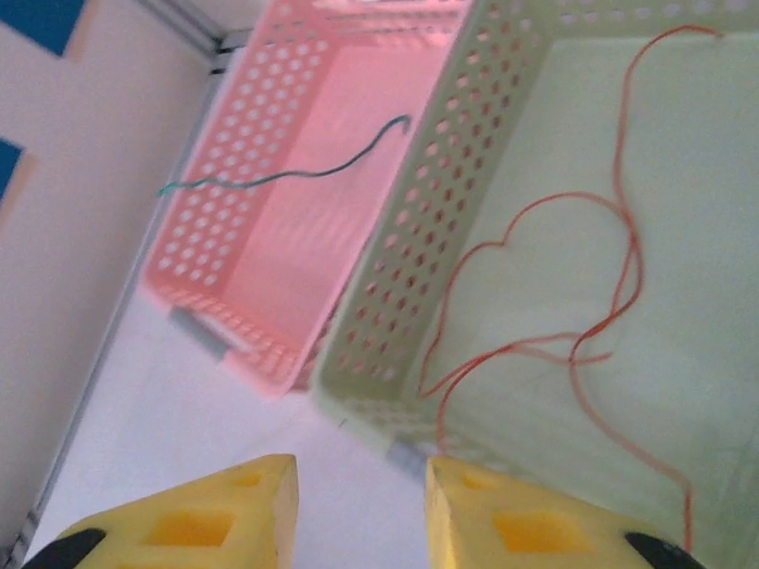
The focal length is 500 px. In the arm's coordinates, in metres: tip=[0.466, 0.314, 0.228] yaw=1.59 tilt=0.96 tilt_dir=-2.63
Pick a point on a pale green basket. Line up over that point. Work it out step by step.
Pale green basket: pixel (517, 126)
Going straight down, the gripper lands at: (583, 478)
Error right in the image ≈ -0.009 m
Error up in the image ≈ 0.221 m
Image right, in the arm's axes = (cos(yaw), sin(yaw)) = (cos(1.59), sin(1.59)) = (-0.019, 1.000)
Image up, in the arm's axes = (-sin(yaw), cos(yaw)) = (-1.000, -0.019)
Move = error right * image right + error up * image up = -0.009 * (-0.019, 1.000) + 0.221 * (-1.000, -0.019) = (-0.221, -0.013) m
Goal = tip + move = (0.466, 0.314) + (-0.221, -0.013) = (0.245, 0.301) m
Length of the move = sqrt((-0.221)^2 + (-0.013)^2) = 0.221 m
Lined up before the move (within 0.02 m)? 0.221 >= 0.02, so no
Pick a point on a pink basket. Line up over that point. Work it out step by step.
Pink basket: pixel (260, 258)
Going straight down, the gripper lands at: (583, 478)
Error right in the image ≈ -0.247 m
Error up in the image ≈ 0.188 m
Image right, in the arm's axes = (cos(yaw), sin(yaw)) = (cos(1.59), sin(1.59)) = (-0.019, 1.000)
Image up, in the arm's axes = (-sin(yaw), cos(yaw)) = (-1.000, -0.019)
Move = error right * image right + error up * image up = -0.247 * (-0.019, 1.000) + 0.188 * (-1.000, -0.019) = (-0.183, -0.251) m
Goal = tip + move = (0.466, 0.314) + (-0.183, -0.251) = (0.283, 0.063) m
Length of the move = sqrt((-0.183)^2 + (-0.251)^2) = 0.311 m
Lined up before the move (within 0.02 m)? 0.311 >= 0.02, so no
